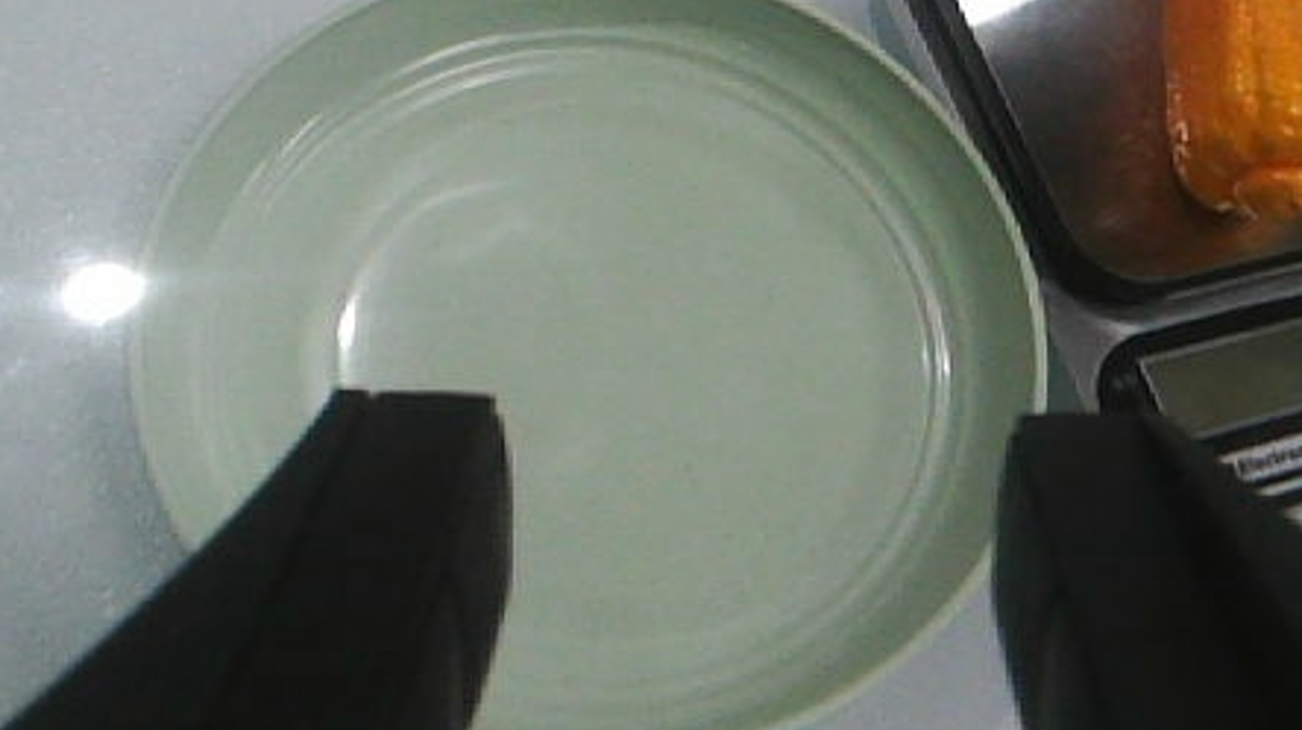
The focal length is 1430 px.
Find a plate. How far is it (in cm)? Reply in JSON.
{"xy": [614, 197], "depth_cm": 35.4}
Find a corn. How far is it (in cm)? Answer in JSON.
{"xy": [1268, 60], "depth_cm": 32.2}
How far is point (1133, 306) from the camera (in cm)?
34.4
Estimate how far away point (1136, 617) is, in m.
0.09
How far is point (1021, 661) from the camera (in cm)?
10.4
